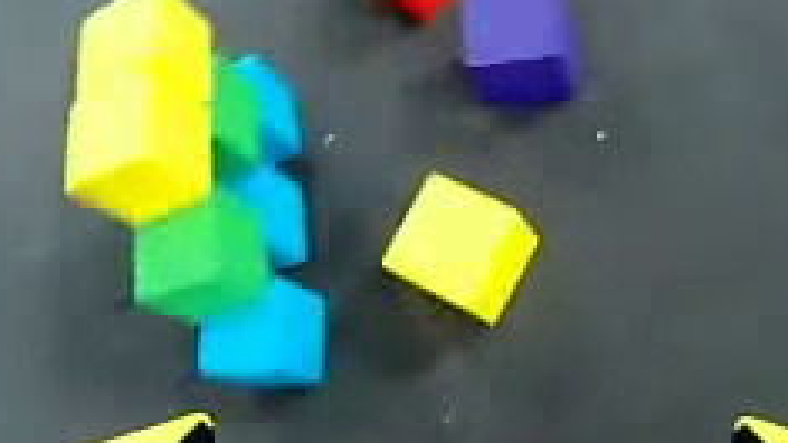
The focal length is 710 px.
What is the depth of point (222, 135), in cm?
21.0
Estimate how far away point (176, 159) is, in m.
0.182
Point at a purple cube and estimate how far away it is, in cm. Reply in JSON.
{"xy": [521, 38], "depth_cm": 21.8}
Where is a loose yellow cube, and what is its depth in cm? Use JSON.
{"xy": [461, 243], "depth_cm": 19.9}
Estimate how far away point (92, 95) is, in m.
0.185
